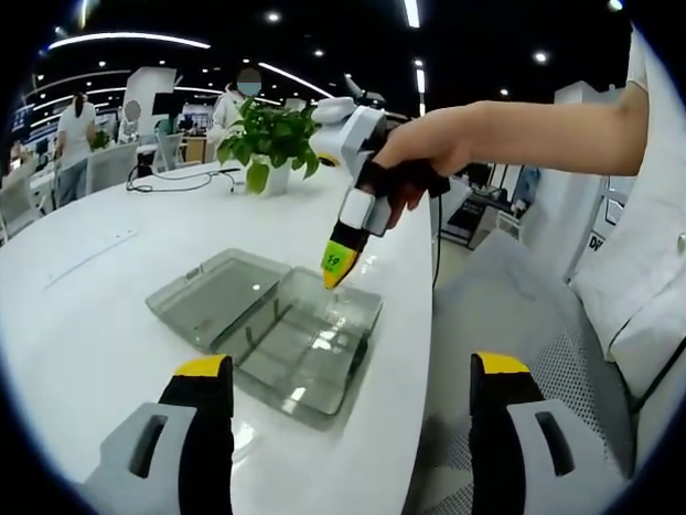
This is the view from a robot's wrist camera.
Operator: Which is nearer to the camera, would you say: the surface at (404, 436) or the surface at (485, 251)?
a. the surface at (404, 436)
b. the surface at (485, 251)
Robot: a. the surface at (404, 436)
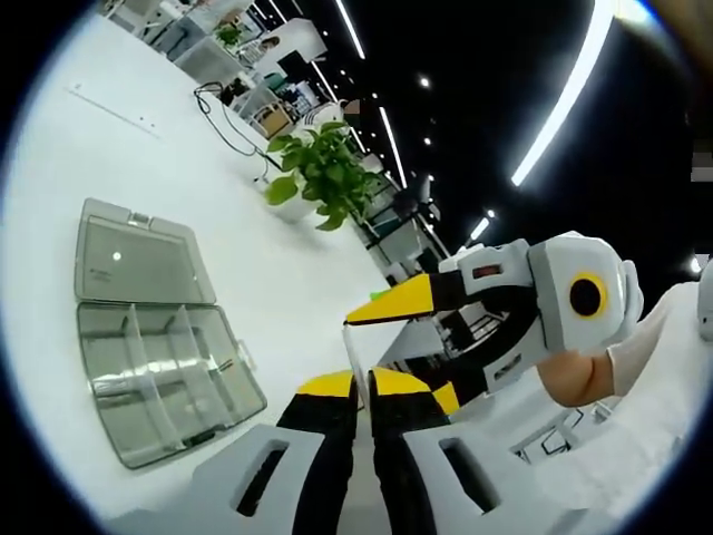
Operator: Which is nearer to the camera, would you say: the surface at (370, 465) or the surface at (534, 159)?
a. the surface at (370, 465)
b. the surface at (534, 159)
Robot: a. the surface at (370, 465)
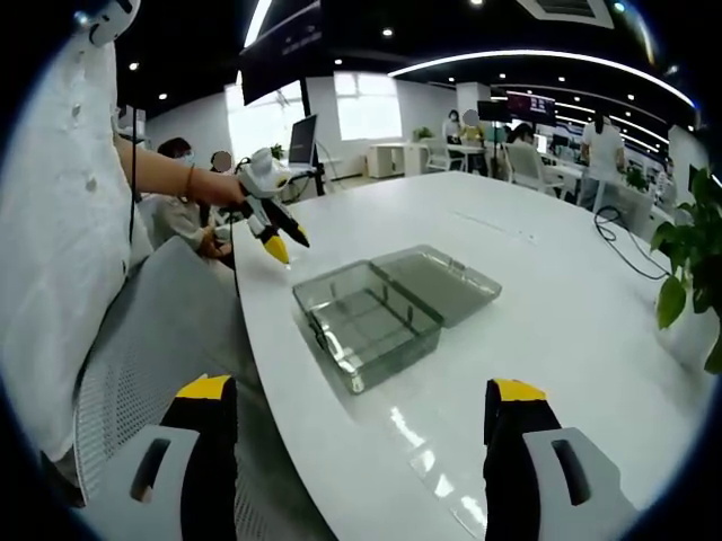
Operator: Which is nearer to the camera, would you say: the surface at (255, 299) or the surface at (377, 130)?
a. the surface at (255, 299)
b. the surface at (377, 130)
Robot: a. the surface at (255, 299)
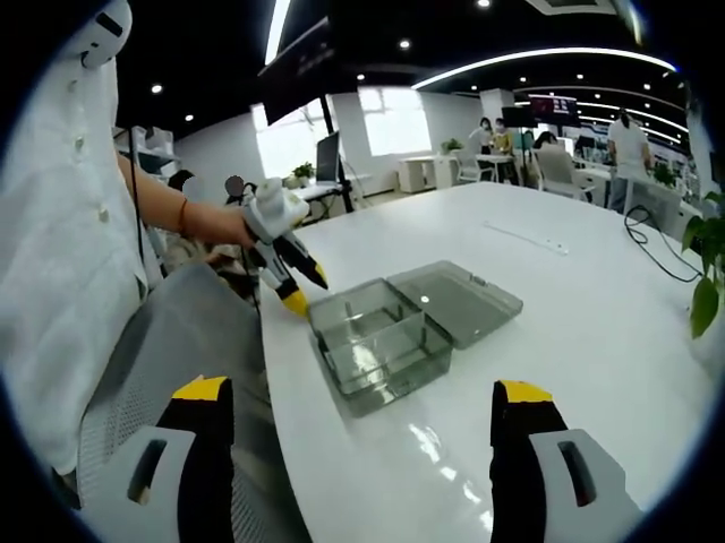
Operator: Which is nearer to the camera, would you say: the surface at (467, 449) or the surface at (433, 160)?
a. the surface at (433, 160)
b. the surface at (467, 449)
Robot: b. the surface at (467, 449)
